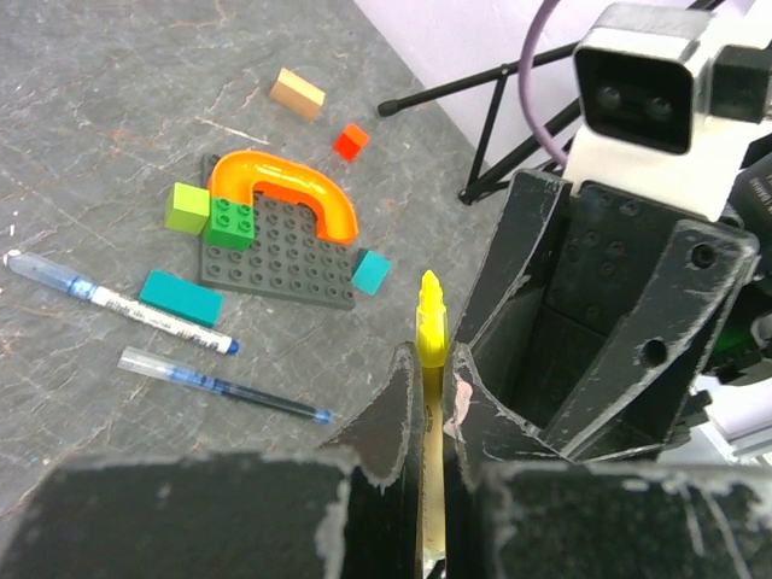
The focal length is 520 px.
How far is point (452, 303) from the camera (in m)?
0.55
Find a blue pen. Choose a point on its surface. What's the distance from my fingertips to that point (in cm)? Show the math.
Where the fingertips would meet: at (435, 356), depth ≈ 14.9 cm
Blue pen: at (141, 362), depth ≈ 31.1 cm
Ahead = object depth - fingertip depth = 31.1 - 14.9 = 16.2 cm
Right of the fingertips ≈ -17.9 cm
Down from the fingertips ≈ 2.4 cm
Straight-line distance = √(ahead² + right² + down²) = √(16.2² + (-17.9)² + 2.4²) = 24.3 cm
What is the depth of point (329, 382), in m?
0.40
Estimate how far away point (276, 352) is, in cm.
38.6
